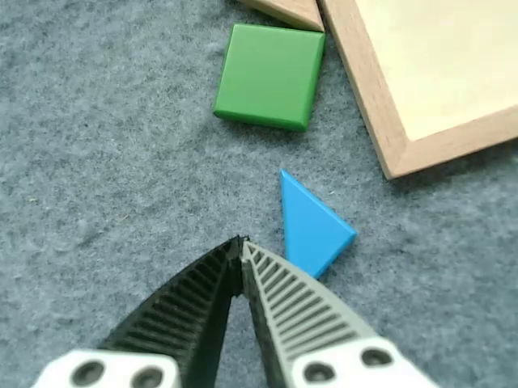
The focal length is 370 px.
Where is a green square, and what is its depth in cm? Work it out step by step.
Location: (272, 64)
Opposite edges: (260, 124), (277, 27)
Apparent size = √((277 - 260)² + (124 - 27)²) = 98 px
Physical size ≈ 3.5 cm
Depth = focal length · physical size / apparent size = 370 · 3.5 / 98 = 13.2 cm
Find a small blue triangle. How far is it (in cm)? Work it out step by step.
Location: (317, 234)
Opposite edges: (285, 242), (320, 201)
Apparent size = √((320 - 285)² + (242 - 201)²) = 54 px
Physical size ≈ 1.9 cm
Depth = focal length · physical size / apparent size = 370 · 1.9 / 54 = 13.0 cm
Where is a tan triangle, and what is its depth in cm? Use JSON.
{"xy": [301, 14], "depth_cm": 13.2}
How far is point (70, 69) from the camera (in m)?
0.157
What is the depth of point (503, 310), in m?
0.123
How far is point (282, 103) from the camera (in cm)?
13.1
